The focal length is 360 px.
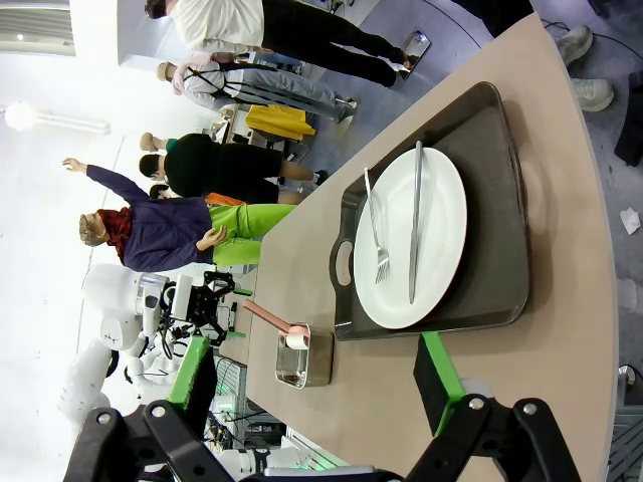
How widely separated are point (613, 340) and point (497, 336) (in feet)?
0.442

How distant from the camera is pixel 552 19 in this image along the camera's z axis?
1099 mm

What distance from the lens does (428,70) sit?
1863 millimetres

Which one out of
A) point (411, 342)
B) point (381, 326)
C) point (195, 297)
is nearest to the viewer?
point (411, 342)

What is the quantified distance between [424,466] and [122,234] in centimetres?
223.0

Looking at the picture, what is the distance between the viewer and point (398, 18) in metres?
2.288

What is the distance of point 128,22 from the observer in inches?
125.25

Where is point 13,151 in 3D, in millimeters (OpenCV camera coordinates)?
(-4422, -1380, 3730)

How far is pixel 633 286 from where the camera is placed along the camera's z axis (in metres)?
0.778

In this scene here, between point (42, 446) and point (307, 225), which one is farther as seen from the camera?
point (42, 446)

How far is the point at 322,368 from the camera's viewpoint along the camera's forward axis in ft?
2.146

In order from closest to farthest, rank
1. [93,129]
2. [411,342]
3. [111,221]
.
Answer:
[411,342] → [111,221] → [93,129]

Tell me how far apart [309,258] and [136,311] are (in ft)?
1.400

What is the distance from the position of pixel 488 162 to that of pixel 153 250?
1.971m

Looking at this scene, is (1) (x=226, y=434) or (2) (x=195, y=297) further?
(1) (x=226, y=434)

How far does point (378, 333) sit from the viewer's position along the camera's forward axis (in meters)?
0.532

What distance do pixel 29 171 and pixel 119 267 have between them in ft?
16.421

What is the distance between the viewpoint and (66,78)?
3662 millimetres

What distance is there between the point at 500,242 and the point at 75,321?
194.02 inches

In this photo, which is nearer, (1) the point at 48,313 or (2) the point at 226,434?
(2) the point at 226,434

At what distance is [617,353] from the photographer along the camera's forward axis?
22.3 centimetres

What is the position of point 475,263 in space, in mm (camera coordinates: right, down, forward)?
(176, 19, 393)

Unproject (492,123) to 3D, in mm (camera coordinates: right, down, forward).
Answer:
(210, -153, 398)
